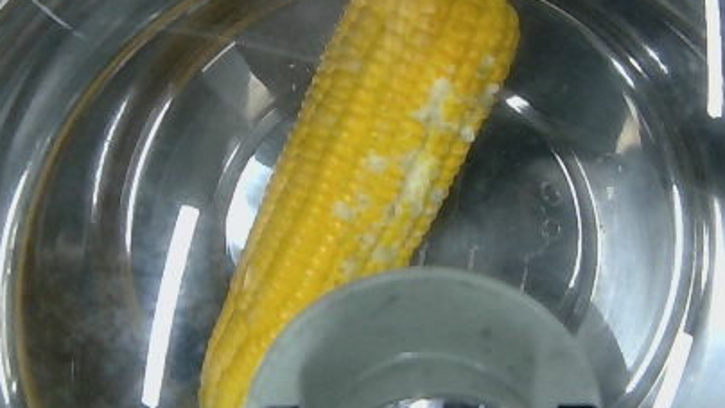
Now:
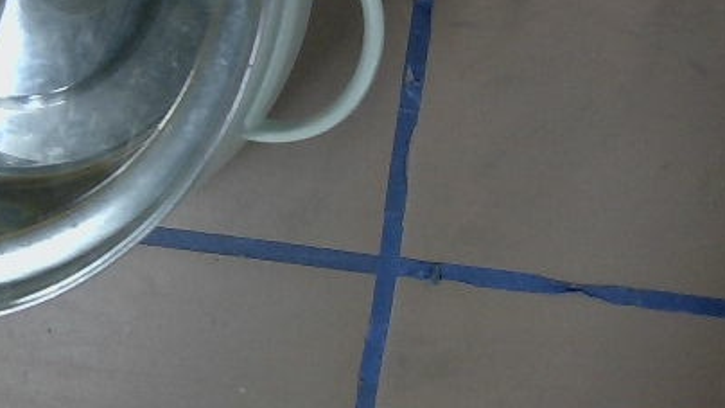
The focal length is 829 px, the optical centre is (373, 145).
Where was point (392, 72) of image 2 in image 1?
out of view
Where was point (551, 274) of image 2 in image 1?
out of view
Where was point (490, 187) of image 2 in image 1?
out of view
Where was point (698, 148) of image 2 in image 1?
out of view
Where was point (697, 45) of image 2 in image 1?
out of view
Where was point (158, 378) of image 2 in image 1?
out of view
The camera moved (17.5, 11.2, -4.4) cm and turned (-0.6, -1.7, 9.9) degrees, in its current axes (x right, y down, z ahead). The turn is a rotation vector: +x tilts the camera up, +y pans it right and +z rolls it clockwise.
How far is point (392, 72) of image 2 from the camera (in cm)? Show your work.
In image 1: out of view, so can't triangulate
Depth ≈ 38.7 cm
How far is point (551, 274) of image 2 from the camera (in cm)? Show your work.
In image 1: out of view, so can't triangulate
Depth ≈ 40.5 cm
